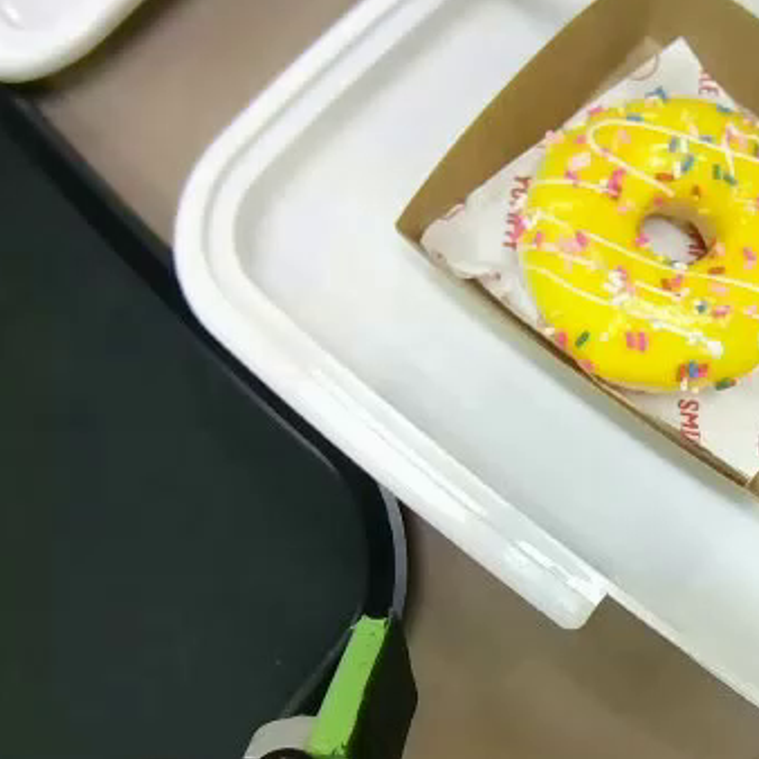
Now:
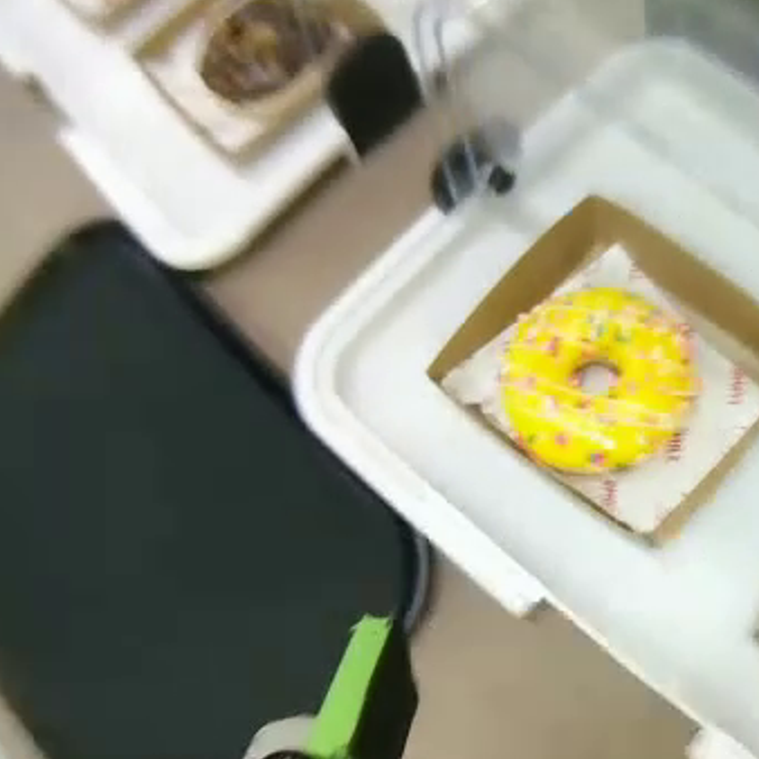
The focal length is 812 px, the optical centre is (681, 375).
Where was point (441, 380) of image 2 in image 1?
[419, 238]
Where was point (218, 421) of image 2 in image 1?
[56, 317]
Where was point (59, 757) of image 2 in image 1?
out of view
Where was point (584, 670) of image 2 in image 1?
[654, 691]
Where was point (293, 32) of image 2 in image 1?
out of view
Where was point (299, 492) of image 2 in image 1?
[184, 431]
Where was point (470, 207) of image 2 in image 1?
out of view
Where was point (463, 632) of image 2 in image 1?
[463, 646]
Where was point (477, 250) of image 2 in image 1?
[464, 40]
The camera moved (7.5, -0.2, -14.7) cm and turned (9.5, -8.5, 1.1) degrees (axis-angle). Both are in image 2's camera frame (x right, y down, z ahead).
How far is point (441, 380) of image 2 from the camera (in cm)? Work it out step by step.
Same point in image 1: (419, 238)
Lens distortion: too large to triangulate
Estimated depth ≈ 38.7 cm
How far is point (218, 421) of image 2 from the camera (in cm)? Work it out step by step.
Same point in image 1: (56, 317)
Lens distortion: too large to triangulate
Estimated depth ≈ 38.9 cm
